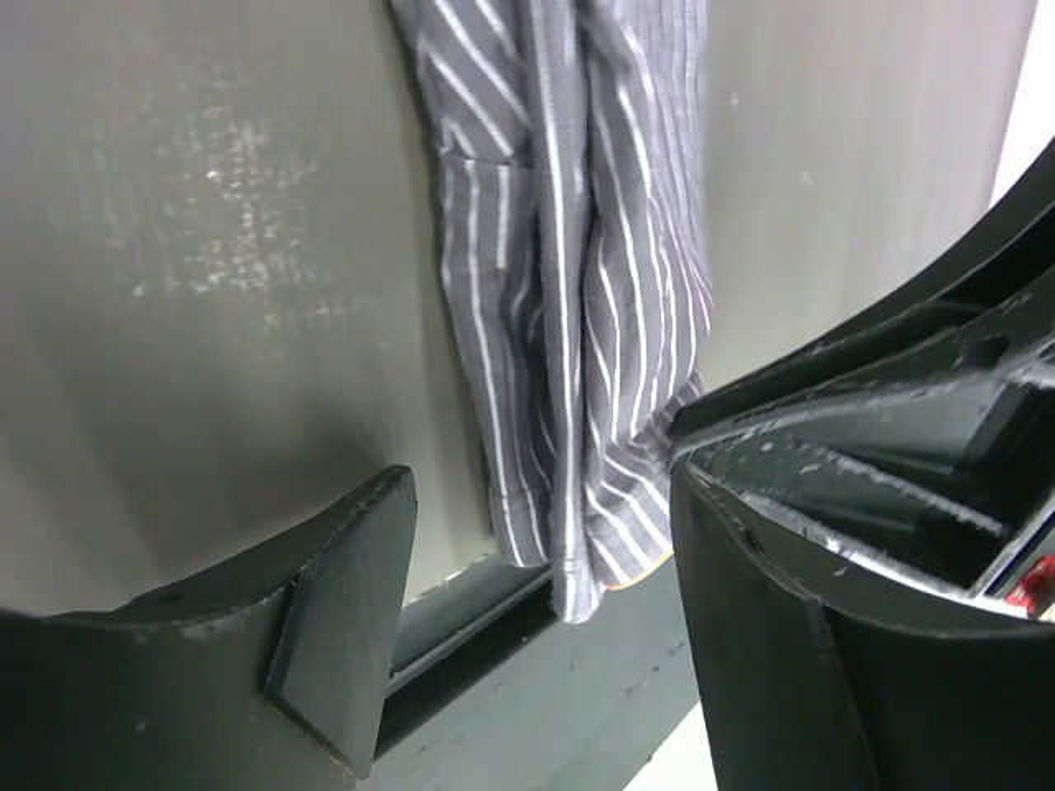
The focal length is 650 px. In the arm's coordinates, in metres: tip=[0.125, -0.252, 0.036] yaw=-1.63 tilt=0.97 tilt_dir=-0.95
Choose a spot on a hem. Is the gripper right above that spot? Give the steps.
Hem: pixel (569, 330)
Spot straight below the gripper: (474, 453)
Offset right in the image ≈ 0.009 m
Offset up in the image ≈ 0.035 m
Image right, in the arm's axes = (cos(yaw), sin(yaw)) = (cos(-1.63), sin(-1.63)) = (-0.059, -0.998)
Image up, in the arm's axes = (-sin(yaw), cos(yaw)) = (0.998, -0.059)
Move = offset right × image right + offset up × image up = 0.009 × (-0.059, -0.998) + 0.035 × (0.998, -0.059) = (0.034, -0.011) m
New position = tip + move = (0.125, -0.252) + (0.034, -0.011) = (0.159, -0.263) m
Length of the move = √(0.034² + (-0.011)²) = 0.036 m
Lined up (within 0.02 m)? 0.036 ≥ 0.02, so no
